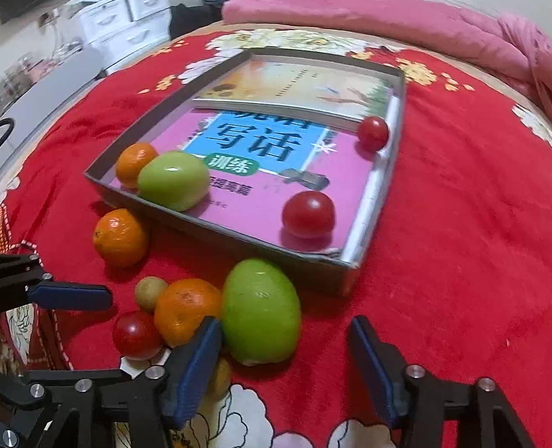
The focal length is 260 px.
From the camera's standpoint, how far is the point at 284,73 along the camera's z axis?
29.5cm

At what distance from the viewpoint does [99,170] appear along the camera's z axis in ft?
0.62

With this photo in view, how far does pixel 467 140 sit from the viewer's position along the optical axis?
0.661 feet

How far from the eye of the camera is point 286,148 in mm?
207

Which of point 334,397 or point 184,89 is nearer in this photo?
point 334,397

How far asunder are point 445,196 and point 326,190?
93 mm

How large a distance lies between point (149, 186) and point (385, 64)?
0.37 metres

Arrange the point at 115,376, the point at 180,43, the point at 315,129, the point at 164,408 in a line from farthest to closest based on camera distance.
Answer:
the point at 180,43, the point at 315,129, the point at 115,376, the point at 164,408

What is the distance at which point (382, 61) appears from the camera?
1.062ft

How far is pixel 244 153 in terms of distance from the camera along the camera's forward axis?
20.8 centimetres

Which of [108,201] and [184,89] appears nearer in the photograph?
[108,201]

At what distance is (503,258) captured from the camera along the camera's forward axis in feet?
0.44

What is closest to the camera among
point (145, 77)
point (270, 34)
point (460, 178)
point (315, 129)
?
point (460, 178)

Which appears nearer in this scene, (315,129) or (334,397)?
(334,397)

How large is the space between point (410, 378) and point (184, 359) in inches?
2.99

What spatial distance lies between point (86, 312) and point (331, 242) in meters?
0.18

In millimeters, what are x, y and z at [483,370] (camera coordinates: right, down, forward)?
(114, 76, 90)

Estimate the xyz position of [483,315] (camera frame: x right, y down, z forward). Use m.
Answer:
(0.122, 0.050, 0.109)

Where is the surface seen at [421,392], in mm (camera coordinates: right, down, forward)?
(43, 49, 56)

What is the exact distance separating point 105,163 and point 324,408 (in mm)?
247

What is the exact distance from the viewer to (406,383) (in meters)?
0.06

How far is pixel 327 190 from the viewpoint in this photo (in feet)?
0.58

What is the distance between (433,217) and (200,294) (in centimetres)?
15.5
